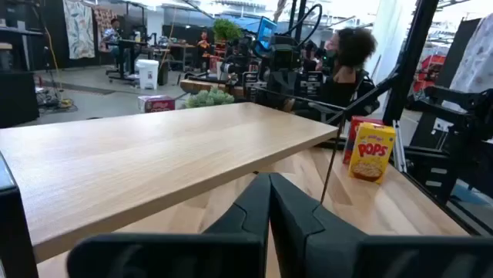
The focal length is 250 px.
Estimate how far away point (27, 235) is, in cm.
12.4
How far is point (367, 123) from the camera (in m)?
0.56
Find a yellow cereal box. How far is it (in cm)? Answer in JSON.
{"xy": [375, 137], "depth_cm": 55.2}
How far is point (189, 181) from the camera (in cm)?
20.8
